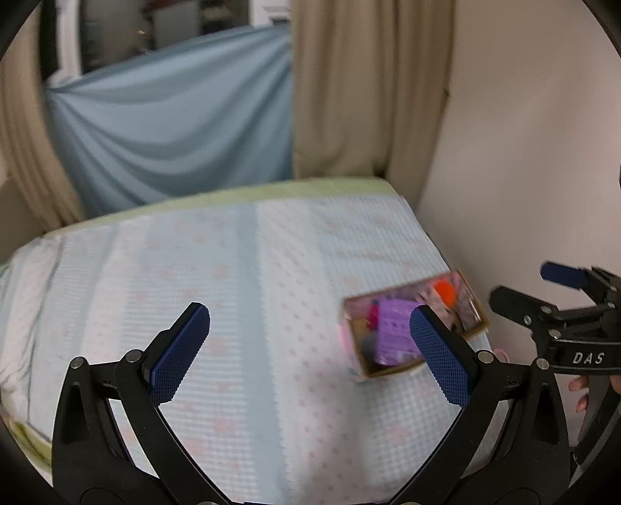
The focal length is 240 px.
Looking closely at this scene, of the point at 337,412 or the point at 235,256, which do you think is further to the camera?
the point at 235,256

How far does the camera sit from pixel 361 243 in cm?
62.6

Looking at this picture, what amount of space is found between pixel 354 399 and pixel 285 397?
0.424 ft

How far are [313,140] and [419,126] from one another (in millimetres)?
379

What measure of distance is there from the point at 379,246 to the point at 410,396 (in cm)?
38.9

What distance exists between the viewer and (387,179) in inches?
34.96

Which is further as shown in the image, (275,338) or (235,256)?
(235,256)

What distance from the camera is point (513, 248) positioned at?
444 mm

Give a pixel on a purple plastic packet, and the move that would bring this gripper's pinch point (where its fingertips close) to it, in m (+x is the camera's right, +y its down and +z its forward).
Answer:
(392,333), offset (0.153, 0.124, 0.265)

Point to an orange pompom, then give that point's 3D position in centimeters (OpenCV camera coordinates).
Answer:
[444,289], at (28.9, 9.2, 44.2)

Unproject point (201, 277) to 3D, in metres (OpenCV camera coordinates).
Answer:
(-0.268, 0.077, 0.553)

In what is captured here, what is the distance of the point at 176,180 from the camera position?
2.906 ft

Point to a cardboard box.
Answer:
(392, 373)

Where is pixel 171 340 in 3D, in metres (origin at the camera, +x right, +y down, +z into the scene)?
(-0.054, 0.037, 0.077)

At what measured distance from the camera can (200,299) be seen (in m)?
0.512

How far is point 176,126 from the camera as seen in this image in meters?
0.722

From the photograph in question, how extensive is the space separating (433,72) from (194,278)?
0.931 metres

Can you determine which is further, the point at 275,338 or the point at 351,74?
the point at 351,74

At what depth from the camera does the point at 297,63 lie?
21.63 inches

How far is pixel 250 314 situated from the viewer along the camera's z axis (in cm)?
49.6
